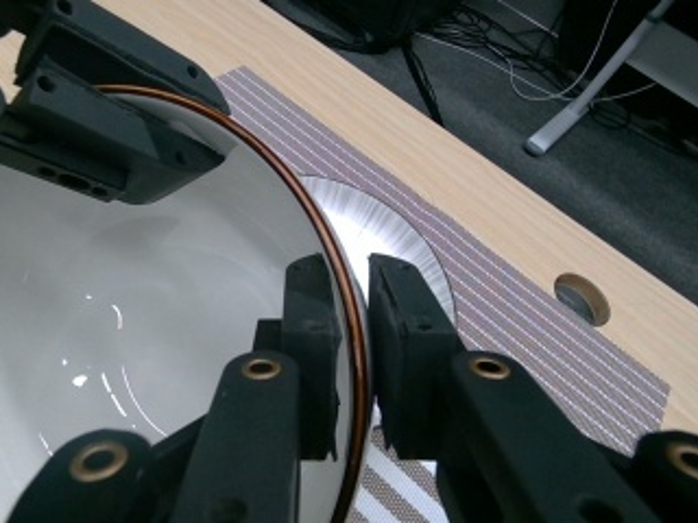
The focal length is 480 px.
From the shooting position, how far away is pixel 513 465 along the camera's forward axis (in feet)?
0.171

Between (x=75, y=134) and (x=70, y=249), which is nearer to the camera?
(x=75, y=134)

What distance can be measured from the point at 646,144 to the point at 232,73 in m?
2.042

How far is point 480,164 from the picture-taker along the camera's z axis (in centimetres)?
46.9

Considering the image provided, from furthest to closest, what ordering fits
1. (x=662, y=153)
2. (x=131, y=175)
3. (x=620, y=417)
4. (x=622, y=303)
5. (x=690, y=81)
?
(x=662, y=153), (x=690, y=81), (x=622, y=303), (x=620, y=417), (x=131, y=175)

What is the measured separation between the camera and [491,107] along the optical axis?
5.882 ft

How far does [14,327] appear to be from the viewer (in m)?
0.125

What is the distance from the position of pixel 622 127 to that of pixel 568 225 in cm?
187.3

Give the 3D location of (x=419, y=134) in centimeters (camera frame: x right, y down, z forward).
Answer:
(6.7, -12.4, 46.6)

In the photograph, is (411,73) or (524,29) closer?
(411,73)

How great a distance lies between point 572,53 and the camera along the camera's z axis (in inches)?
76.95

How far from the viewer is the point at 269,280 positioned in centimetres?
12.0

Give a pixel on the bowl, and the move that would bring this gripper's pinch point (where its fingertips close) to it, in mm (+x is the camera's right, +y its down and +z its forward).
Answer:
(83,327), offset (-76, 13, 19)

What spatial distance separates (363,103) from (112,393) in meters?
0.400

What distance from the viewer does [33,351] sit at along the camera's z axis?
0.413 feet

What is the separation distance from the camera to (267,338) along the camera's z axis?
7.4 centimetres

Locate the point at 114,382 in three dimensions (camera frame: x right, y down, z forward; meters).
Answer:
(-0.065, 0.034, 0.126)

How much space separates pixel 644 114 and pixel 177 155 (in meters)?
2.315
